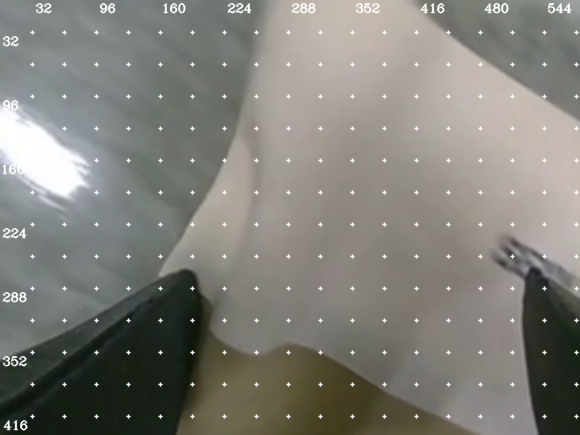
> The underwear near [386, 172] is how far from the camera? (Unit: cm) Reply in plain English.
That's 15.3 centimetres.
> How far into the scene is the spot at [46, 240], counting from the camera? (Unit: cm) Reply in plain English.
It's roughly 15.5 centimetres from the lens.
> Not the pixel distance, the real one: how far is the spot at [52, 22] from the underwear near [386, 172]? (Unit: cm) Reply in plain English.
roughly 7.3 centimetres
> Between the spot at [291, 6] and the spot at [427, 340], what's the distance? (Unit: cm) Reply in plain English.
approx 7.9 centimetres
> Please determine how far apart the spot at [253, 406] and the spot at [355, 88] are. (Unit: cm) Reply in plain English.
Estimated: 7.4 centimetres.
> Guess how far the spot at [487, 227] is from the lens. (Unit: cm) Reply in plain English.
I'd say 15.8 centimetres.
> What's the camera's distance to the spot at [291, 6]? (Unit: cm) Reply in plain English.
Somewhere near 14.6 centimetres.
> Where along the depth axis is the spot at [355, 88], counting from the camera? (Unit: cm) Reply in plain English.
The spot at [355, 88] sits about 14.9 centimetres away.
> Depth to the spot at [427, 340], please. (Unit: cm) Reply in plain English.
16.3 centimetres, roughly.
